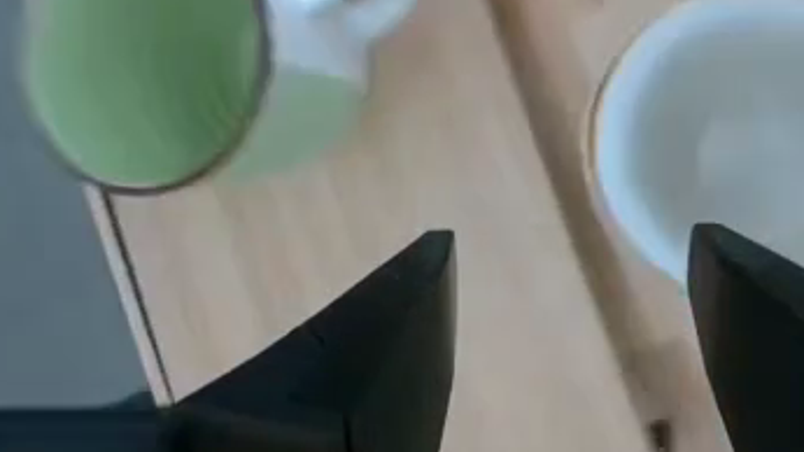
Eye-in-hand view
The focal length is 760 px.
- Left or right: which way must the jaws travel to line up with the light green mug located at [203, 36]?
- left
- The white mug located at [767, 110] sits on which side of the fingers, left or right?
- right
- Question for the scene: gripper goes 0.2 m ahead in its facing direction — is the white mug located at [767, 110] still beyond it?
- no
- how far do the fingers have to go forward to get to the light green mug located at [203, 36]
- 0.145 m
